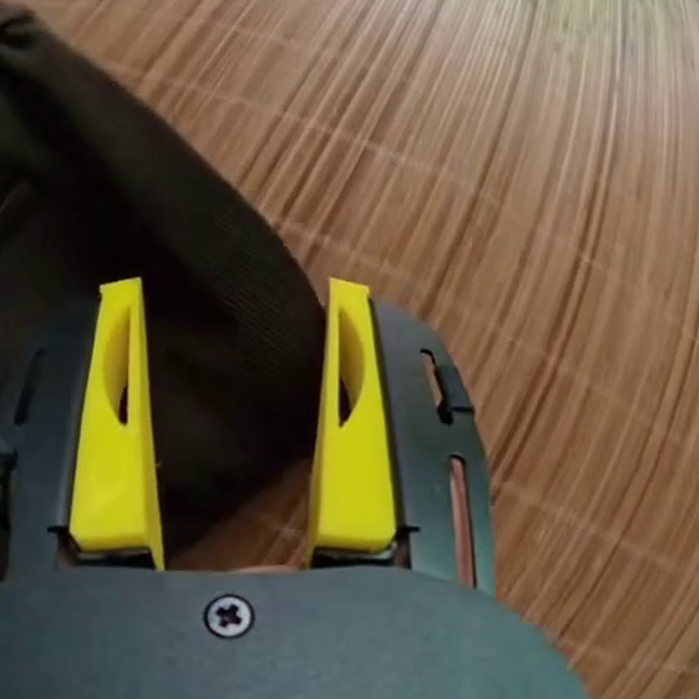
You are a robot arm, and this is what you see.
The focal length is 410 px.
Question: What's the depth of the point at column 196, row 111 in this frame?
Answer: Approximately 202 millimetres.

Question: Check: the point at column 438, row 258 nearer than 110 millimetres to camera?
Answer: No.

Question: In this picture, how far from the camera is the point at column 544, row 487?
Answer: Approximately 207 millimetres.

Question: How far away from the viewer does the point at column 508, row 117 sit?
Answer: Approximately 213 millimetres.

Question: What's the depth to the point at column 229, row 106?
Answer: Approximately 203 millimetres.

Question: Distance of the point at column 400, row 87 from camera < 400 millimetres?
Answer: Yes.

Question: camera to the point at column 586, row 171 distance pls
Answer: Approximately 217 millimetres.

